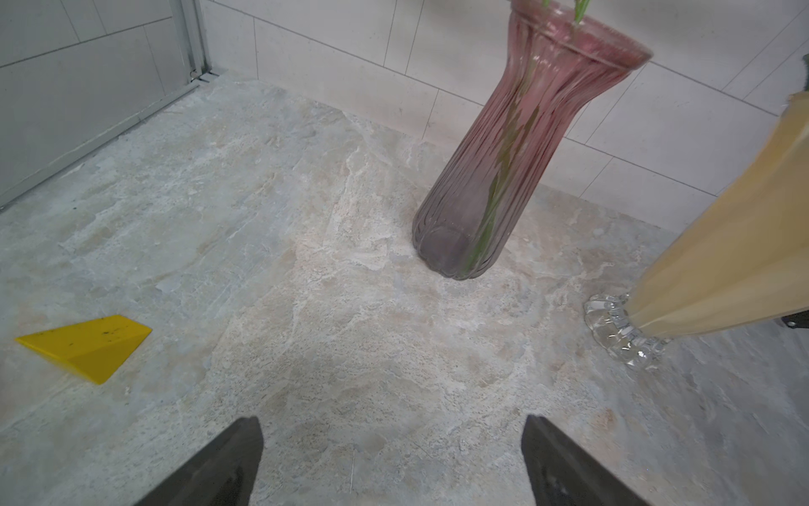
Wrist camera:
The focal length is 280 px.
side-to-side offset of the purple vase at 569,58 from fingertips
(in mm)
Right: 114 mm.
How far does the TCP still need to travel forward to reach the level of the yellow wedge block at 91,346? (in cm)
~6.6 cm.
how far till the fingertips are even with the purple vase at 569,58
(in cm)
~15.7 cm.
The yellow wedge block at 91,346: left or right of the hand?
Left.
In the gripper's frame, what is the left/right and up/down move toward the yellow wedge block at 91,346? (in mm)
Left: 179 mm / down: 28 mm.
